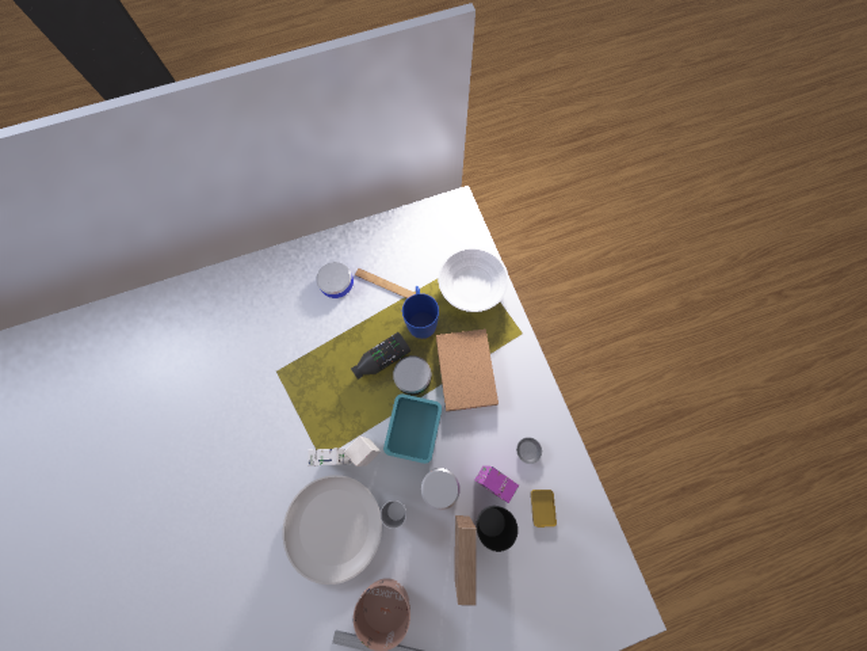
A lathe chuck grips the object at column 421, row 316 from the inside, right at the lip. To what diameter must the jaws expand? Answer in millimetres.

76 millimetres

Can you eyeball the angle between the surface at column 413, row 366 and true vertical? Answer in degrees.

90°

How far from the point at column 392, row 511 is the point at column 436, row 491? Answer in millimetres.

149 millimetres

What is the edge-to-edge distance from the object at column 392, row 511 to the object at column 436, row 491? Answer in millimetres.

41 millimetres

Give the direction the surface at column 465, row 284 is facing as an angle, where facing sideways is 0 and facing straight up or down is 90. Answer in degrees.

90°

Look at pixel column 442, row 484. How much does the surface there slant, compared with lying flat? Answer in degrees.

0°

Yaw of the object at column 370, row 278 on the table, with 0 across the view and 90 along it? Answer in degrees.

25°

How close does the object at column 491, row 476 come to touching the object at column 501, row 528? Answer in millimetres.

13 millimetres

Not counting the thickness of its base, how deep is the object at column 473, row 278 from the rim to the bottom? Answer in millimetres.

44 millimetres

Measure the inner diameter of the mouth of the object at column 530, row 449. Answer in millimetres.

52 millimetres

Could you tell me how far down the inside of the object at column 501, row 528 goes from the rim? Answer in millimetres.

90 millimetres

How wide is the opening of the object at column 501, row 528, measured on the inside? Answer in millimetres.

75 millimetres

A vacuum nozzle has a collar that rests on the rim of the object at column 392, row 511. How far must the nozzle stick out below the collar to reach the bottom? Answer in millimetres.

60 millimetres

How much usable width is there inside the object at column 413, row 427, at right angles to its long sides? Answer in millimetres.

88 millimetres

